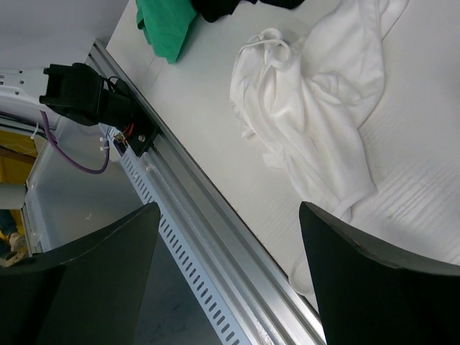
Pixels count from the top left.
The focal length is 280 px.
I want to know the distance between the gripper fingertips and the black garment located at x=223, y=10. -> It measures 39.5 centimeters.
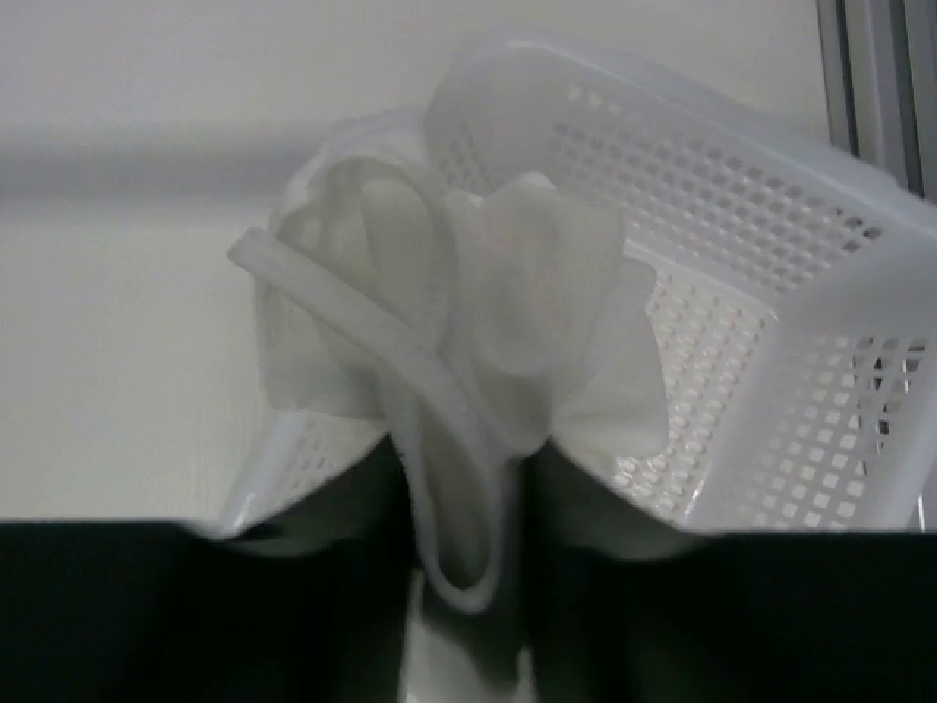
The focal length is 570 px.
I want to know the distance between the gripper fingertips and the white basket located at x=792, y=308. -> It measures 26.9 centimeters.
